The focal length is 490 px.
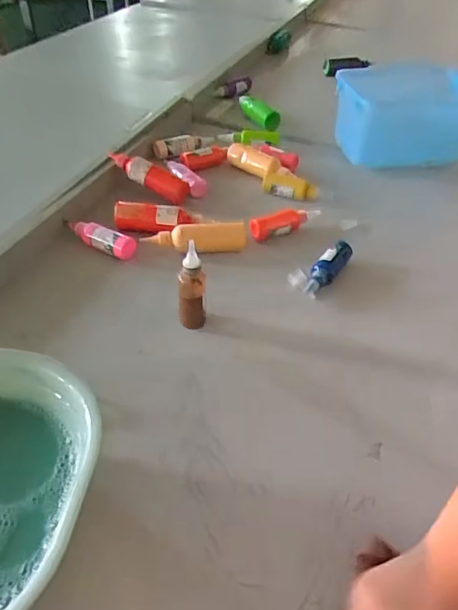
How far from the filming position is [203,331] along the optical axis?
1.840 feet

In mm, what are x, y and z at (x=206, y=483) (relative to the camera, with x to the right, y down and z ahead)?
(-20, 159, 432)

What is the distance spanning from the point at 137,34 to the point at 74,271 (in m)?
1.03

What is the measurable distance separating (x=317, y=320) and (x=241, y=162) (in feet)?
1.23

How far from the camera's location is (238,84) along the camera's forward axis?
103.4 cm

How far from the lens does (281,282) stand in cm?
63.1

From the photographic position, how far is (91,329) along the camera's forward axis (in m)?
0.56

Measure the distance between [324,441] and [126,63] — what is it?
116.3cm

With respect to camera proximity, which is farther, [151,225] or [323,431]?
[151,225]

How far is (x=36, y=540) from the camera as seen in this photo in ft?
1.17

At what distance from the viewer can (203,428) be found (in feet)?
1.55

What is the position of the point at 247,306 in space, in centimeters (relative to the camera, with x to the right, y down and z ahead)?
(2.2, 0.1, 59.7)

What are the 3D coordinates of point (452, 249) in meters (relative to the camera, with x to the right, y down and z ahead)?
(0.315, -0.078, 0.683)

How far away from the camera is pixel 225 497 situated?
42.4cm

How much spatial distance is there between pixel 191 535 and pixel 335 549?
0.386 ft

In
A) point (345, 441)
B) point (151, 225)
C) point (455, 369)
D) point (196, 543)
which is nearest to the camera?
point (196, 543)

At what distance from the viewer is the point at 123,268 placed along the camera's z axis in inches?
24.95

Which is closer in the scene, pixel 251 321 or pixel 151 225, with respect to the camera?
pixel 251 321

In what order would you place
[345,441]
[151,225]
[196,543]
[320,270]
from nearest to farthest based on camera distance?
[196,543] → [345,441] → [320,270] → [151,225]

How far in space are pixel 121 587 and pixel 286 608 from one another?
0.13 meters

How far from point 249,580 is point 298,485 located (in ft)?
0.30

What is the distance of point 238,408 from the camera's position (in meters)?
0.49
